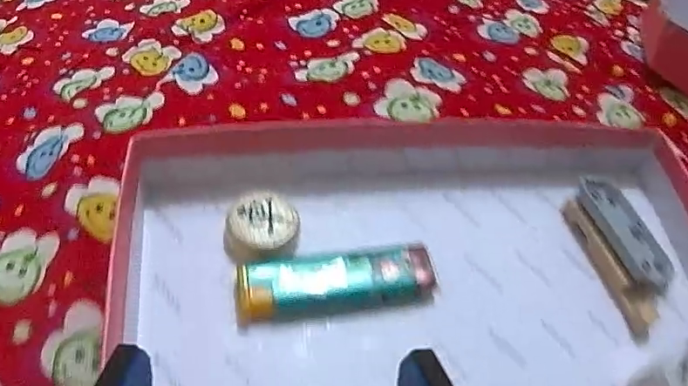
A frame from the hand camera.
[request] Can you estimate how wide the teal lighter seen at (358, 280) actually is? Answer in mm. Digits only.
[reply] 23
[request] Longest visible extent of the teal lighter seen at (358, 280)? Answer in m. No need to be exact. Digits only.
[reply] 0.08
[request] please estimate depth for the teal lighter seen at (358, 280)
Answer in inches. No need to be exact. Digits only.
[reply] 8
